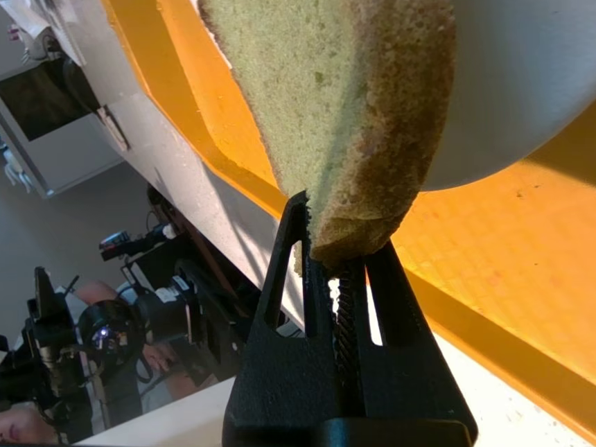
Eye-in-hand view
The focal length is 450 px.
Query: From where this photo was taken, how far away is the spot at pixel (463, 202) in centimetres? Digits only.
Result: 15.1
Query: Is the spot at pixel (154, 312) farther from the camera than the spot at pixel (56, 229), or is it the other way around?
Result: spot at pixel (56, 229)
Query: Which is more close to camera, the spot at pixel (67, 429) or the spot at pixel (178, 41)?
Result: spot at pixel (178, 41)
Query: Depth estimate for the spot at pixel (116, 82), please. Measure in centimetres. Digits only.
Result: 61.0
